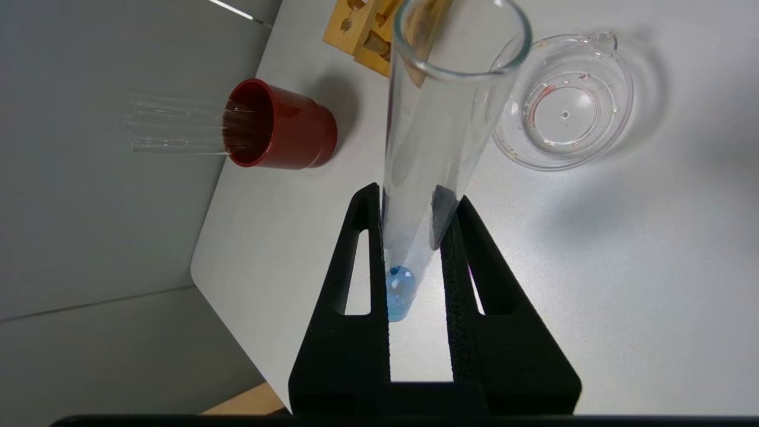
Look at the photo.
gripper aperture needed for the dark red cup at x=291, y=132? 74 mm
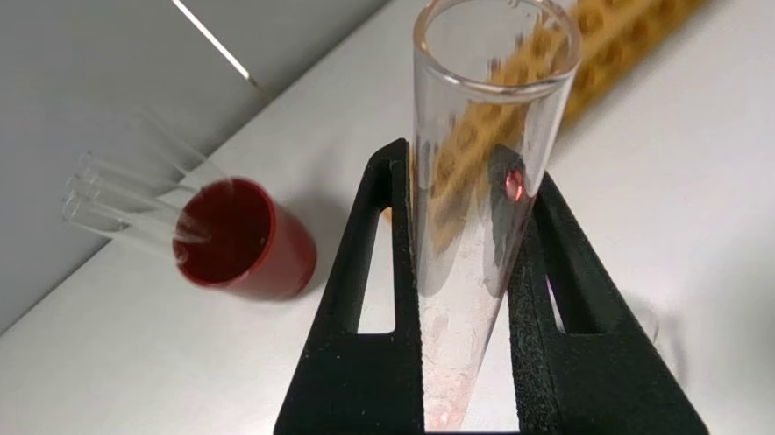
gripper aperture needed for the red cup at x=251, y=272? 106 mm
